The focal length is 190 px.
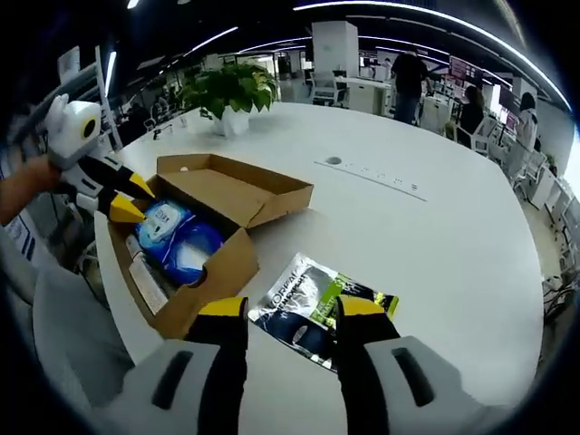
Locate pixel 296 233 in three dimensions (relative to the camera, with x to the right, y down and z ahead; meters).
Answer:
(0.010, 0.031, 0.310)

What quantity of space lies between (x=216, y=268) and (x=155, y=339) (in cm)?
17.1

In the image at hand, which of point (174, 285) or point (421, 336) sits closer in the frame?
point (421, 336)

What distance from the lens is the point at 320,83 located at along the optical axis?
2.684m

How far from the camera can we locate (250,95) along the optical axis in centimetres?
57.3

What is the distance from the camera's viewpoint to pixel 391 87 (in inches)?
78.98

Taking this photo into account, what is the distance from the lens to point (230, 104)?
537 mm

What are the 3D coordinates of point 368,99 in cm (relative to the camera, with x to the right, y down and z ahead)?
(120.9, -179.4, 240.6)

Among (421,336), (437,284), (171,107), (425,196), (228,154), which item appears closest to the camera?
(421,336)

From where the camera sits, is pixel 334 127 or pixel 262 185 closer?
pixel 262 185

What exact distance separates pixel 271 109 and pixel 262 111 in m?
0.057

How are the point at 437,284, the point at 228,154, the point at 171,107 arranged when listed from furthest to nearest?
1. the point at 171,107
2. the point at 228,154
3. the point at 437,284

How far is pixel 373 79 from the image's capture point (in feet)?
12.531

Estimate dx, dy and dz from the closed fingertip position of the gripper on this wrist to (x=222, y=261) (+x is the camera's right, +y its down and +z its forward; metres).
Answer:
(-0.084, -0.005, 0.064)

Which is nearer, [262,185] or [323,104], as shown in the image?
[262,185]

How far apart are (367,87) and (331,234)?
3018 mm

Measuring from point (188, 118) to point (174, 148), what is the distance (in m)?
0.704

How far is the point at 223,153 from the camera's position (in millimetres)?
568

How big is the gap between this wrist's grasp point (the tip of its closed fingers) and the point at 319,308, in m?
0.110

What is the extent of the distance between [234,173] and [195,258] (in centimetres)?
23.8

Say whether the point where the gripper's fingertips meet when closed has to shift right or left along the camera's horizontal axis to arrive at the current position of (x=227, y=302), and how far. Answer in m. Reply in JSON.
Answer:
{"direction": "left", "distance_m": 0.047}

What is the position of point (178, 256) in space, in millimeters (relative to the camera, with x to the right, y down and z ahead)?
(-156, 59, 227)

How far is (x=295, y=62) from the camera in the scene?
4.444m

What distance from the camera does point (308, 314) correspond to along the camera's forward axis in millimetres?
212

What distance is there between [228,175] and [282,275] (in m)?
0.275

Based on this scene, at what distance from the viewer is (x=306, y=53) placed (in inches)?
159.95

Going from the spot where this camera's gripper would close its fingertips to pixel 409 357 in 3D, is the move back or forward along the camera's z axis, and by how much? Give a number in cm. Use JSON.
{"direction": "back", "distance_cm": 8.8}
